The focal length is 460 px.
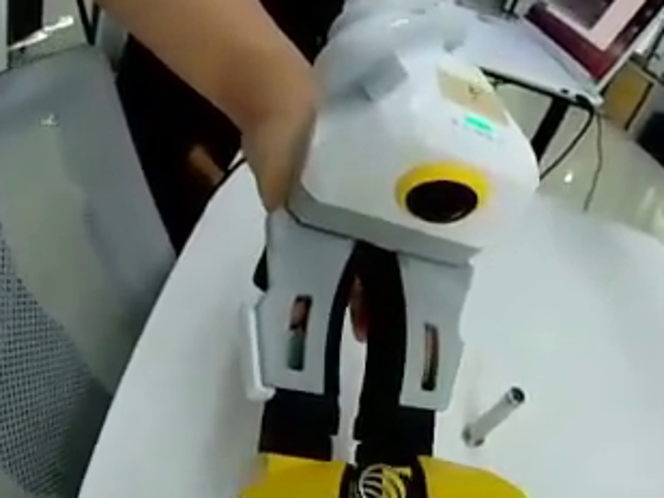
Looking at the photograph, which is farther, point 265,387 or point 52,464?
point 52,464

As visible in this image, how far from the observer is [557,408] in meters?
0.313

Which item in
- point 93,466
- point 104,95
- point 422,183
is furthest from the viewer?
point 104,95

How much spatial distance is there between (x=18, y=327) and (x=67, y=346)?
4.1 cm

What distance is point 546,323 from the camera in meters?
0.387

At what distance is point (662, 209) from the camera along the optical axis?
302.8 cm

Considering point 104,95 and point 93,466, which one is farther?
point 104,95

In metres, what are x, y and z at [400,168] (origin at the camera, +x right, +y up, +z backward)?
(0.019, 0.023, -0.126)

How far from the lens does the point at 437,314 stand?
0.169 meters

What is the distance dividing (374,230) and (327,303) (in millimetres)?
30

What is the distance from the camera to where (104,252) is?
26.6 cm

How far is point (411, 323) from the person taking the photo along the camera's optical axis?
165mm

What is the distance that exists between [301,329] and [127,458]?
0.488 ft

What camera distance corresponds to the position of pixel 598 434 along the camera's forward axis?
0.299 m

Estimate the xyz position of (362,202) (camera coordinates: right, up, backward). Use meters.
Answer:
(0.009, 0.014, -0.141)

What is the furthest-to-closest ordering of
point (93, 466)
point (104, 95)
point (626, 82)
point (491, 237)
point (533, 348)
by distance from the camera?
point (626, 82) > point (533, 348) > point (104, 95) > point (93, 466) > point (491, 237)

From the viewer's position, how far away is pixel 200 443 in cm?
23.5

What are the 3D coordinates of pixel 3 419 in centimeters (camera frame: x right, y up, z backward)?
(-17.2, -8.5, -17.7)

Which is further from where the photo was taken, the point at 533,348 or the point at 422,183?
the point at 533,348

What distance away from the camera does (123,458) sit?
8.43 inches

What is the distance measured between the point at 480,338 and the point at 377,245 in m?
0.221

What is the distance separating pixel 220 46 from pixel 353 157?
0.112 meters

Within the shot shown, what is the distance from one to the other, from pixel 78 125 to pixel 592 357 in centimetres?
44.8
